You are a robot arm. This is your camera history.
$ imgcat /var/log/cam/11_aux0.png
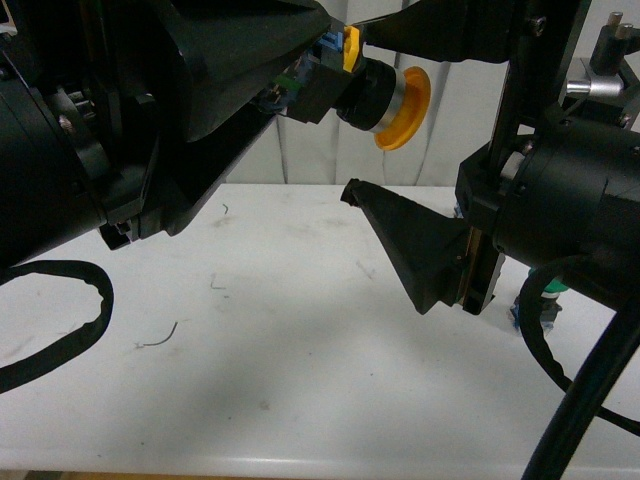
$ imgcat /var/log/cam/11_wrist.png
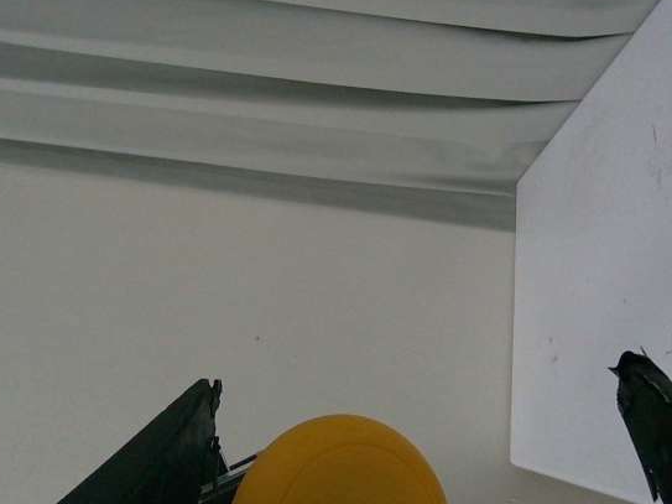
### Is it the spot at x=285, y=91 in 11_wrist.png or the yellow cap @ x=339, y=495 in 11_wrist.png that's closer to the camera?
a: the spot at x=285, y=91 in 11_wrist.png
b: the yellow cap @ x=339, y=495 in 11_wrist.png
b

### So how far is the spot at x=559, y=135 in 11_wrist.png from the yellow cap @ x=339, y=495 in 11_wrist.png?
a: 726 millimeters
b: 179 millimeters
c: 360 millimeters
a

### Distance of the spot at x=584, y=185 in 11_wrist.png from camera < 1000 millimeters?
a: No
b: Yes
b

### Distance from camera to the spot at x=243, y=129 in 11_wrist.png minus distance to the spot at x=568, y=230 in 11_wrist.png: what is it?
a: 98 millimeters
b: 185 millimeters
a

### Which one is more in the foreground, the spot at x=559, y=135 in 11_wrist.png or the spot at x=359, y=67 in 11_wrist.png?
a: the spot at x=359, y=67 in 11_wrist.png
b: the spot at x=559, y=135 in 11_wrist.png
a

